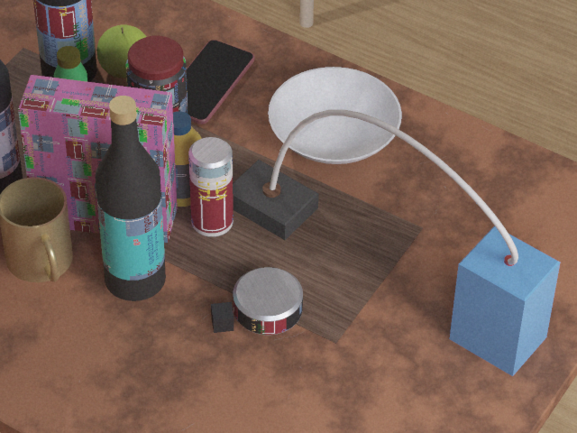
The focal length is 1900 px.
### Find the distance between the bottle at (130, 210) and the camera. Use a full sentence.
From where the picture was taken, the bottle at (130, 210) is about 7.3 ft away.

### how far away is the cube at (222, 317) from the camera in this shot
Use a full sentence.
In this image, the depth of the cube at (222, 317) is roughly 7.5 ft.

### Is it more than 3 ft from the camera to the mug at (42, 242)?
yes

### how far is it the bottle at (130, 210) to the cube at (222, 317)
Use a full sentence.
Going straight from the bottle at (130, 210) to the cube at (222, 317) covers 0.6 ft.

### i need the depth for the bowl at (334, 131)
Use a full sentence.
The bowl at (334, 131) appears at a camera distance of 8.3 ft.

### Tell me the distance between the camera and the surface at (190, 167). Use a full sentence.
Along the camera's viewing axis, the surface at (190, 167) is 7.6 ft out.

